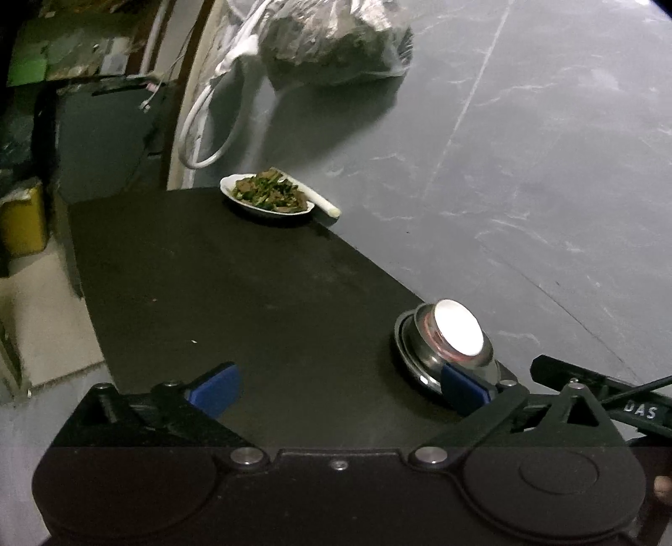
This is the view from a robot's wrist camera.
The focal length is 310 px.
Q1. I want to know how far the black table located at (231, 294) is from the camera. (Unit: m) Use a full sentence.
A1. Measured from the camera, the black table located at (231, 294) is 0.398 meters away.

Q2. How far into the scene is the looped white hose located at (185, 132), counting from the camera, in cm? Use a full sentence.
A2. The looped white hose located at (185, 132) lies at roughly 60.0 centimeters from the camera.

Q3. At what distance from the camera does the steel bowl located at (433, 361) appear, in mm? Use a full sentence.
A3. The steel bowl located at (433, 361) lies at roughly 368 millimeters from the camera.

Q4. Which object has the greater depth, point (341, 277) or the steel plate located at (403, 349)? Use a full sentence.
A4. Of point (341, 277) and the steel plate located at (403, 349), the camera is farther from point (341, 277).

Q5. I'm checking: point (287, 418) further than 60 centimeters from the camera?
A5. nope

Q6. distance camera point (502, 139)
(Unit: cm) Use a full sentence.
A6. From the lens, point (502, 139) is about 40.9 centimeters away.

